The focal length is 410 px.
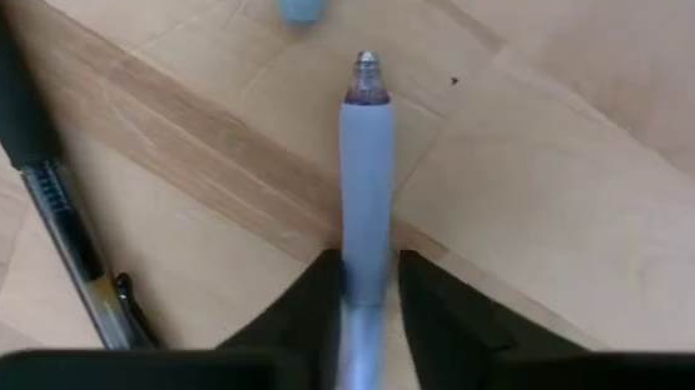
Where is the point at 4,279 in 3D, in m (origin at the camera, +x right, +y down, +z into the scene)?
(-0.078, 0.019, 0.086)

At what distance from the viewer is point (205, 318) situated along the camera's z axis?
0.094 m

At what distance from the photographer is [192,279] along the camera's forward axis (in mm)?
89

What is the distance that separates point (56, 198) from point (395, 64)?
73 millimetres

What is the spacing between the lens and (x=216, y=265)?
8.9 centimetres

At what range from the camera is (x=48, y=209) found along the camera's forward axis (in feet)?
0.260

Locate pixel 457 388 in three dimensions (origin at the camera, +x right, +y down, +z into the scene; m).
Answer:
(0.018, 0.032, 0.068)

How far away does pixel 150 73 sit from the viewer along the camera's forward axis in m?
0.073

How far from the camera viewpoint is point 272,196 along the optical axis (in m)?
0.083

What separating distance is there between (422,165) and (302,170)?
0.080 feet

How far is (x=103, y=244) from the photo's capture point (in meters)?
0.086

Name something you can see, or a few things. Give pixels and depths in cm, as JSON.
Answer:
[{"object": "pale purple-grey pen", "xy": [363, 169], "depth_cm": 7.6}, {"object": "black pen", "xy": [34, 169], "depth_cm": 7.7}]

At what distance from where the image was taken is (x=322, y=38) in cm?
7.2

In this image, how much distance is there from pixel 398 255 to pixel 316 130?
0.035m

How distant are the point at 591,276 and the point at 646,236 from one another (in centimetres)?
1.4
